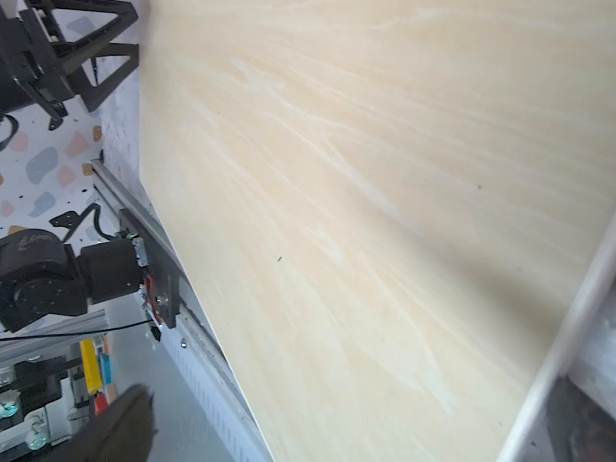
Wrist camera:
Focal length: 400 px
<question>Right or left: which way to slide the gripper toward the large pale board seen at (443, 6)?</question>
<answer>right</answer>
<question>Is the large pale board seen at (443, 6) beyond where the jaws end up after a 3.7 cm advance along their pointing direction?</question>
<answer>yes</answer>
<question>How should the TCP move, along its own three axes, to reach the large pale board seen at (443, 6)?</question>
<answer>right by 2.8 cm, up by 7.7 cm, forward by 7.3 cm</answer>
